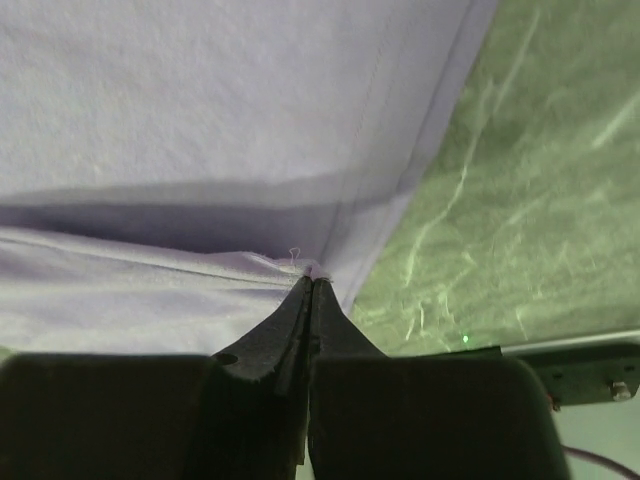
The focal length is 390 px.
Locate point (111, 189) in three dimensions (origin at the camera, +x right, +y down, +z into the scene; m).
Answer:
(-0.093, -0.021, 0.168)

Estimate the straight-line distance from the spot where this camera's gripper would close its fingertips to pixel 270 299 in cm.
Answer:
6.9

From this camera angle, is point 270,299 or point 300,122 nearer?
point 300,122

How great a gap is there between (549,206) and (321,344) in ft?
0.43

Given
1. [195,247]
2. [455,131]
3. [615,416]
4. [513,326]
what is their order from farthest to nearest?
[615,416], [513,326], [195,247], [455,131]

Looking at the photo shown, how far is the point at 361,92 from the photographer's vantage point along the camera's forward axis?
0.13 m

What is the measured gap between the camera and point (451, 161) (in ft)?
0.49

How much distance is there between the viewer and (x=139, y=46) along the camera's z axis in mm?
125

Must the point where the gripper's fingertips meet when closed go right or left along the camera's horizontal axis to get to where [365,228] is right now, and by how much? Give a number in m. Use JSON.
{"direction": "right", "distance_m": 0.022}

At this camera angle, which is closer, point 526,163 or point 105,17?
point 105,17

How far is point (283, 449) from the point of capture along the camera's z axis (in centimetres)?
6.7

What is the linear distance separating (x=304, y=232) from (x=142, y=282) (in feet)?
0.30

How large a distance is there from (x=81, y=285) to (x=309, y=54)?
17.2 centimetres

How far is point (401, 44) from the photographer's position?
12.1 centimetres

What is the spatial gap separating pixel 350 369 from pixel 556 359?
0.26 m

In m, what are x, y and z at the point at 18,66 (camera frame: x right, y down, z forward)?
(-0.104, -0.058, 0.131)

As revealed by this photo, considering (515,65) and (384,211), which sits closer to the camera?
(515,65)

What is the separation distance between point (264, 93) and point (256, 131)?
0.050 ft

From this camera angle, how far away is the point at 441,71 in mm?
126

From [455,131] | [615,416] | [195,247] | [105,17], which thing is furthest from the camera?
[615,416]

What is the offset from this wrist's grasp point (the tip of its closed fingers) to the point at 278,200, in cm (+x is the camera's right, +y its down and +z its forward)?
(-1.6, -3.5, 1.9)

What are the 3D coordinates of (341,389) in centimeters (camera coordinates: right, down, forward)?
(0.1, 1.2, 3.2)

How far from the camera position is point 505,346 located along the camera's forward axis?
0.25 meters

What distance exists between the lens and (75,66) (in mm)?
130

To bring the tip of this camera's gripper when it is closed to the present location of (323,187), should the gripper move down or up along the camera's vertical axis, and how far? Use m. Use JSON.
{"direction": "up", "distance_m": 0.039}

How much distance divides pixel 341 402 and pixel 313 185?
135 millimetres

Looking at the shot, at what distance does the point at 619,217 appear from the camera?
0.17 meters
